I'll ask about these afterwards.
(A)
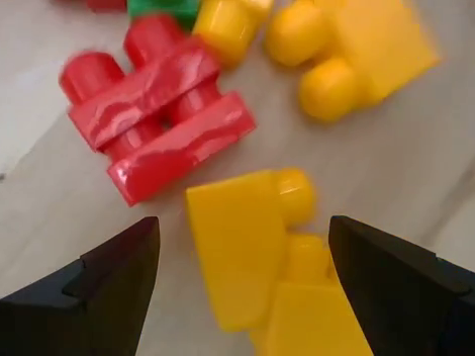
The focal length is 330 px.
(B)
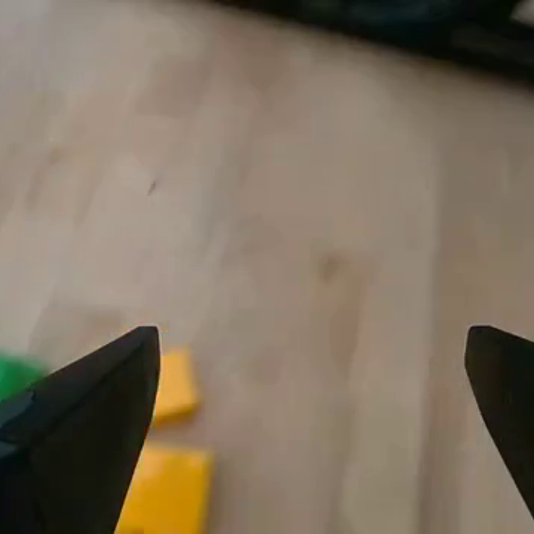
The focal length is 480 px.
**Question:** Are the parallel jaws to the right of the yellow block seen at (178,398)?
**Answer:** Yes.

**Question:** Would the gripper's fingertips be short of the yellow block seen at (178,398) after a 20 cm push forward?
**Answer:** No.

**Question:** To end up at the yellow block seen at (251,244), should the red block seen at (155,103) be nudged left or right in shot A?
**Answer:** right

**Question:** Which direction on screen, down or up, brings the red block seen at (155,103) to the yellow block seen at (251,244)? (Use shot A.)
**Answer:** down

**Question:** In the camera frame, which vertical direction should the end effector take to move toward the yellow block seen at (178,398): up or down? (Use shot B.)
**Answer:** down

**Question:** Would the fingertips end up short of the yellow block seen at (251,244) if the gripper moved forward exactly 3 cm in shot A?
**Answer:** No.

